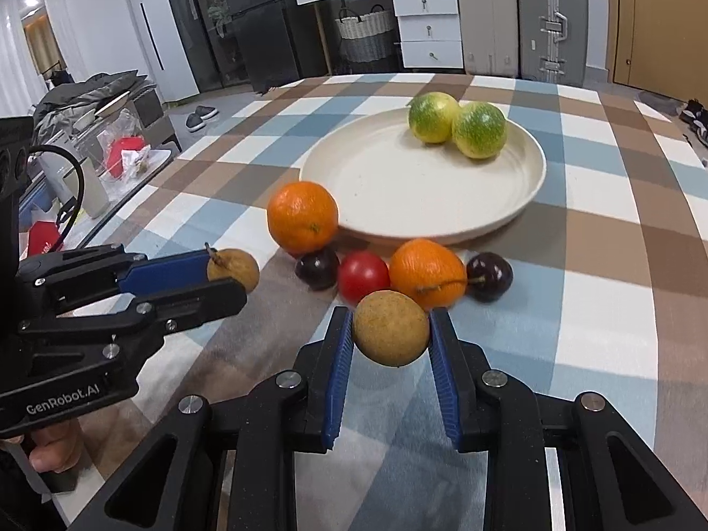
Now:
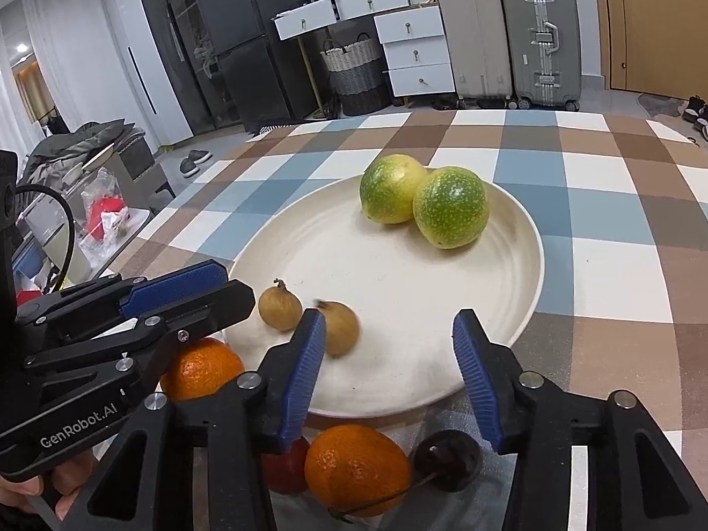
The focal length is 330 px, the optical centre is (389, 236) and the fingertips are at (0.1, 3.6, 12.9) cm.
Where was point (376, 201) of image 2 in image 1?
[423, 121]
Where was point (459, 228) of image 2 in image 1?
[487, 141]
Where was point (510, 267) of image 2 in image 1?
[520, 174]
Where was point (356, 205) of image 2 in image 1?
[402, 128]
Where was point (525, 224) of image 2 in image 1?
[533, 147]
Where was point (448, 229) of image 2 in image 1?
[479, 141]
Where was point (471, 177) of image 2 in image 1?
[496, 110]
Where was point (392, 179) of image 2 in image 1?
[437, 106]
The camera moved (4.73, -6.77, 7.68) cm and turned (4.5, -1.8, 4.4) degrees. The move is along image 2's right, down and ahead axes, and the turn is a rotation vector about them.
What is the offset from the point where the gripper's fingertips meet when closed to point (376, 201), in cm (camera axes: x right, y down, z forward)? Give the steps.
Match in image 1: (423, 121)
Lens distortion: too large to triangulate
Depth ≈ 25.6 cm
Right of the camera = (x − centre x) × depth / focal length = (376 − 389) × 25.6 / 330 = -1.0 cm
Down from the camera = (y − centre y) × depth / focal length = (201 − 236) × 25.6 / 330 = -2.7 cm
From the fingertips = (right, down, depth) − fingertips = (-1.0, -2.7, 25.6) − (0.1, 3.6, 12.9) = (-1.1, -6.3, 12.7) cm
Between the fingers? no
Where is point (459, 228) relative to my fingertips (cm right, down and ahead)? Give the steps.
Match in image 1: (487, 141)
Lens distortion: too large to triangulate
Depth ≈ 22.1 cm
Right of the camera = (x − centre x) × depth / focal length = (459 − 389) × 22.1 / 330 = 4.7 cm
Down from the camera = (y − centre y) × depth / focal length = (228 − 236) × 22.1 / 330 = -0.5 cm
From the fingertips = (right, down, depth) − fingertips = (4.7, -0.5, 22.1) − (0.1, 3.6, 12.9) = (4.6, -4.1, 9.2) cm
Between the fingers? no
